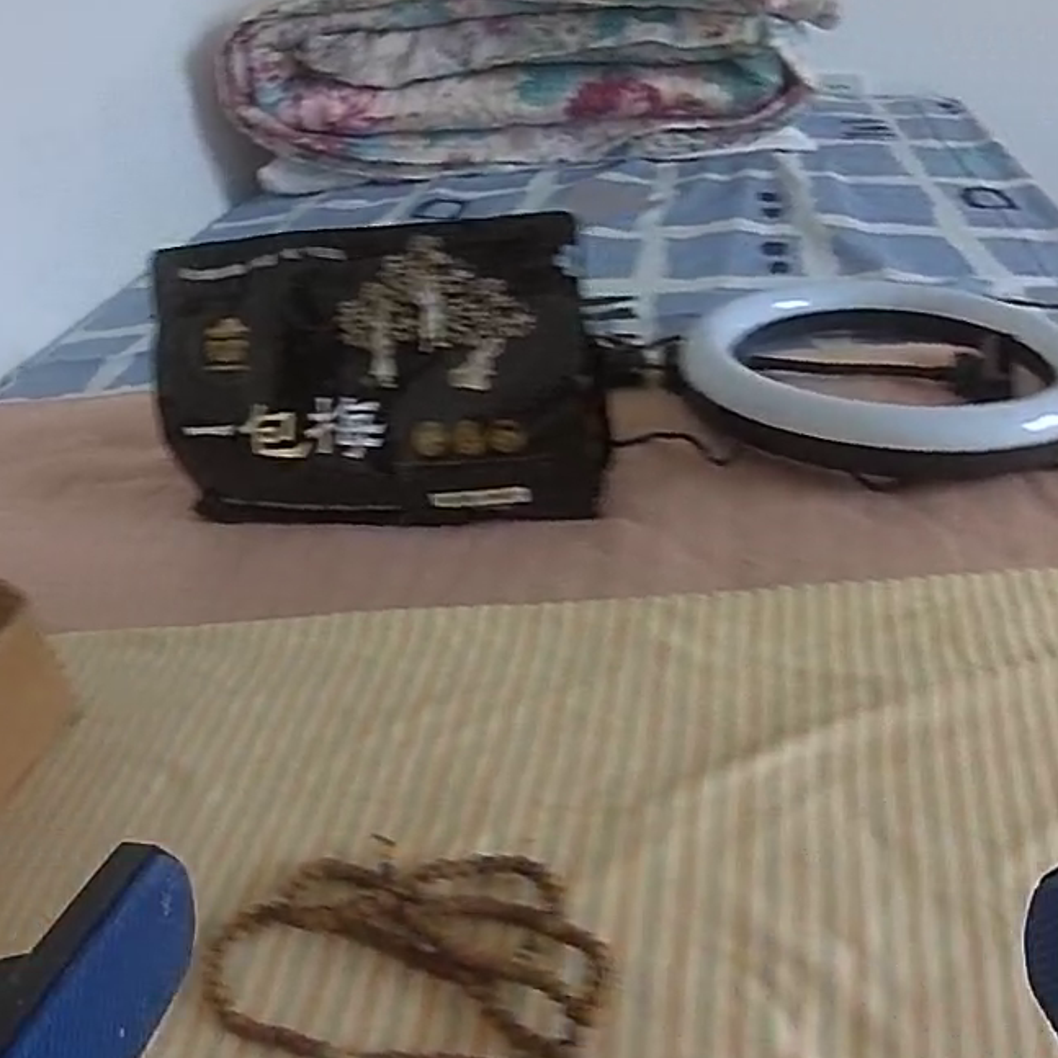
If you were aiming the camera, would you swing it left or right to put the black snack bag at (332, 372) dead centre?
Answer: left
Measuring sideways from the black snack bag at (332, 372), which edge of the frame, left or right, could a ruler reach only in the longest distance?
Answer: right
